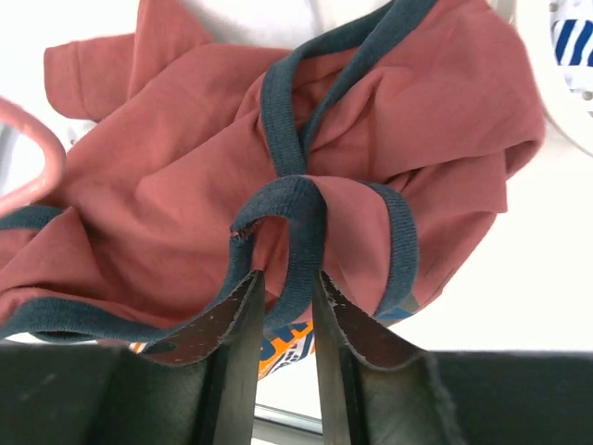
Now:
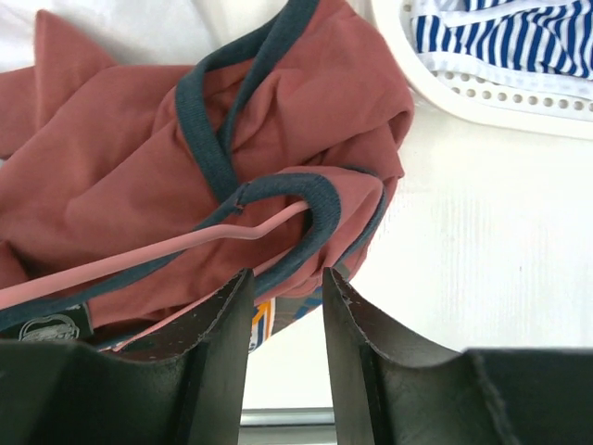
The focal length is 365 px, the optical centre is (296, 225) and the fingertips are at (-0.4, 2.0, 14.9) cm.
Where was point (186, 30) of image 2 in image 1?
[290, 10]
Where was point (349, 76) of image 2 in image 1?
[469, 86]
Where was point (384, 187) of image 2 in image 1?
[476, 221]
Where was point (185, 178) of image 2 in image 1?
[257, 173]
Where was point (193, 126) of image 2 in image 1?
[274, 118]
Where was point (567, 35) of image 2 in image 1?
out of view
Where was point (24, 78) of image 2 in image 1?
[124, 44]
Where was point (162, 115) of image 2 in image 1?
[248, 101]
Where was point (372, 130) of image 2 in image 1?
[483, 155]
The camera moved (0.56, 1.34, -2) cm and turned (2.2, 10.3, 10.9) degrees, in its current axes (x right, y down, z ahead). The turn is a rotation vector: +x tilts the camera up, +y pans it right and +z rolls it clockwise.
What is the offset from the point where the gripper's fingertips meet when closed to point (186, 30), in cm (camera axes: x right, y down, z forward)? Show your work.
Same point in image 1: (290, 10)
Lens distortion: small
Without the rotation = (290, 10) rotated by (-2.2, -10.3, -10.9) degrees = (185, 34)
Shift in y = 34 - 30 = 4 px, too small to triangulate
Estimated depth ≈ 22.8 cm
Right of the camera ≈ -7.0 cm
Down from the camera ≈ -12.4 cm
From the fingertips = (right, down, depth) - fingertips = (-7.0, -12.4, 22.8) - (-0.4, 2.0, 14.9) = (-6.6, -14.4, 7.9) cm
Is that point where the fingertips would close? no
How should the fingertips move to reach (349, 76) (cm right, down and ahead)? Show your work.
Same point in image 1: (469, 86)
Lens distortion: small
Without the rotation = (469, 86) rotated by (-2.2, -10.3, -10.9) degrees = (367, 87)
Shift in x = 367 - 349 = 18 px
Pixels from centre = 367 - 296 = 71 px
Depth = (focal length × move right - pixels from centre × move ahead) / shift = (365 × 0.56 - 71 × (-2)) / 18 = (204.4 - (-142)) / 18 = 346.4 / 18 = 19.2 cm
Right of the camera = (x - centre x) × depth / focal length = (349 - 296) × 19.2 / 365 = 2.8 cm
Down from the camera = (y - centre y) × depth / focal length = (76 - 225) × 19.2 / 365 = -7.8 cm
From the fingertips = (right, down, depth) - fingertips = (2.8, -7.8, 19.2) - (-0.4, 2.0, 14.9) = (3.2, -9.8, 4.3) cm
Is that point where the fingertips would close? no
